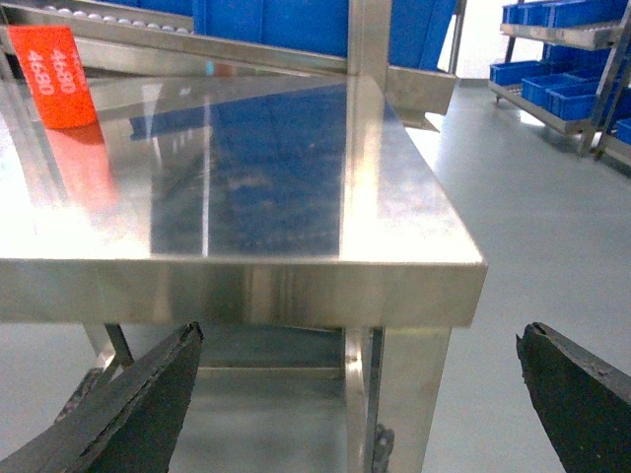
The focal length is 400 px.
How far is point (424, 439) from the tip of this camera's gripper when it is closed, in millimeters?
221

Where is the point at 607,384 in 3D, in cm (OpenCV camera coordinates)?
(5.3, 2.6, 7.4)

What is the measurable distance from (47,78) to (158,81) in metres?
0.293

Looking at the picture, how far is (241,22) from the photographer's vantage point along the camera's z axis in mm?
715

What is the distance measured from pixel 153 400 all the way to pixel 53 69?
0.399 metres

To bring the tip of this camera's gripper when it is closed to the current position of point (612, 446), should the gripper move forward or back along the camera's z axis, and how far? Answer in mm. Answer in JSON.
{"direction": "back", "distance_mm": 30}

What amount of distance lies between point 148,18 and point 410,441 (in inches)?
46.32

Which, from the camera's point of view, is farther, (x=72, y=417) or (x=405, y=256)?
(x=405, y=256)

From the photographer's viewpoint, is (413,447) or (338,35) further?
(338,35)

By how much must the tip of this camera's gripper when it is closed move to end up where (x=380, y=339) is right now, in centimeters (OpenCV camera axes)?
(2.5, 3.2, 13.1)

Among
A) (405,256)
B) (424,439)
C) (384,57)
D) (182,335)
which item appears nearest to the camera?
(182,335)

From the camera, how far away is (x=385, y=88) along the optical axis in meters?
0.691

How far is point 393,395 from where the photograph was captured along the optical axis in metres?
0.250

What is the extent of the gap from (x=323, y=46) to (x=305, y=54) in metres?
0.052

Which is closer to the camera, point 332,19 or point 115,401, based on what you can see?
point 115,401

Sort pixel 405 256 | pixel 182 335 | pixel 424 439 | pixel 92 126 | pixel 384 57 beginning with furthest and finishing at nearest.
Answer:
pixel 384 57 → pixel 92 126 → pixel 424 439 → pixel 405 256 → pixel 182 335

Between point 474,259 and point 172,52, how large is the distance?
678 millimetres

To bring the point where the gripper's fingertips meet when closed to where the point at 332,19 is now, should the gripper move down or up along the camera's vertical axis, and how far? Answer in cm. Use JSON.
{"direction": "up", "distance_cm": 42.9}

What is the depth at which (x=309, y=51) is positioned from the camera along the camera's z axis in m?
0.703

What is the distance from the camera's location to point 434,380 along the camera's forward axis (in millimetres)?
242

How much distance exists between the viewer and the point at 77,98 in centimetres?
38.1

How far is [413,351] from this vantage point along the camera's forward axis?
230mm

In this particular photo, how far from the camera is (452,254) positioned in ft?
0.625

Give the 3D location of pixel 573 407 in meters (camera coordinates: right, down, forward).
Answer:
(0.051, 0.033, 0.081)

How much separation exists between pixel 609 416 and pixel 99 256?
0.705 feet

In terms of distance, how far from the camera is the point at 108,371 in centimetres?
90.7

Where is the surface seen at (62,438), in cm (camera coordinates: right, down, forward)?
(-4.3, 3.2, 6.6)
